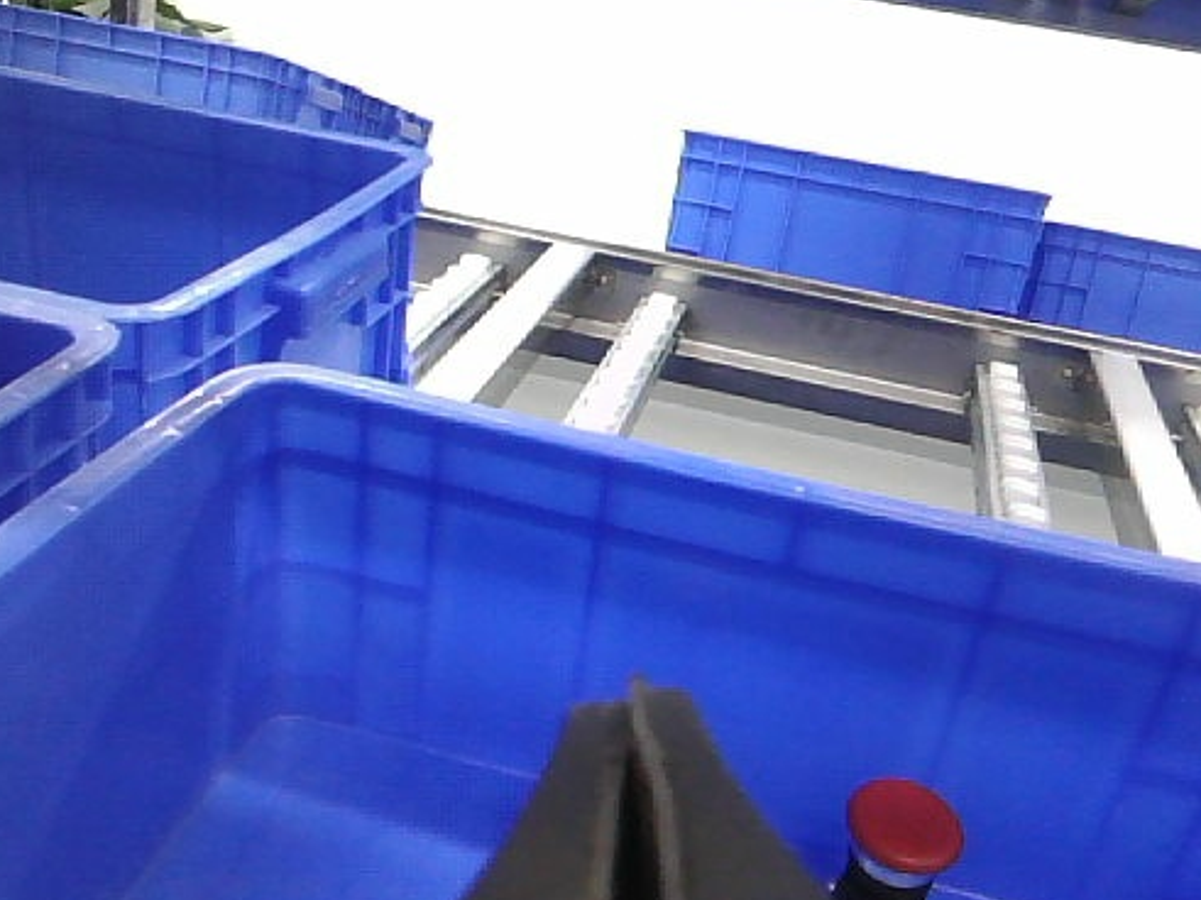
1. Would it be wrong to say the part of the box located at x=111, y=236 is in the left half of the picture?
no
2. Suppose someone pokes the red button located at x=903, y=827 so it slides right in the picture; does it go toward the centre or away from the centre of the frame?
away from the centre
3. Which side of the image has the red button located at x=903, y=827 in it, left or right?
right
